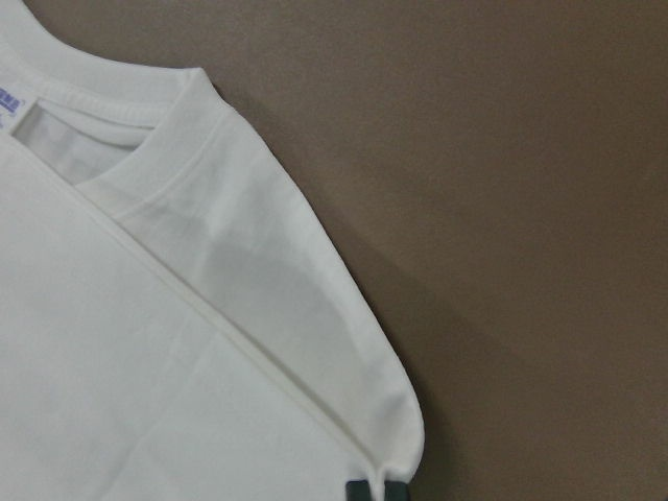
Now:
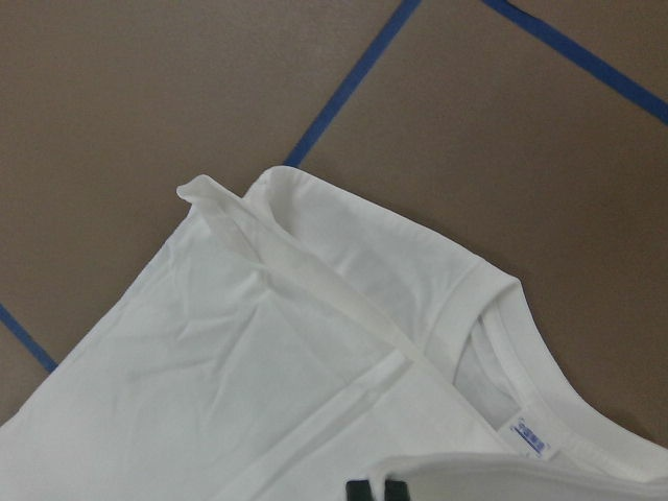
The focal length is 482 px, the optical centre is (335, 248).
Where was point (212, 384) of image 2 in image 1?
out of view
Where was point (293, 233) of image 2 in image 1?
out of view
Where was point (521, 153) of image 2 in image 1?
out of view
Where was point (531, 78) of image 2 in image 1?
out of view
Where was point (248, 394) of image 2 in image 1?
out of view
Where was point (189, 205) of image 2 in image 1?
out of view
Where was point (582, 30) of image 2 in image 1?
out of view
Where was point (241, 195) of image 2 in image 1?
out of view
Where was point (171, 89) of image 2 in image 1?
out of view
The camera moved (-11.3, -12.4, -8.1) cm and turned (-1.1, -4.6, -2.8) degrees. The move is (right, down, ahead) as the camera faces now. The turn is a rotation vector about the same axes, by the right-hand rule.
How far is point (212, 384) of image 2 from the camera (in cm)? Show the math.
In image 1: out of view, so can't triangulate
Depth ≈ 32.7 cm
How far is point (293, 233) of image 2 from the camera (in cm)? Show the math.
In image 1: out of view, so can't triangulate
Depth ≈ 31.4 cm
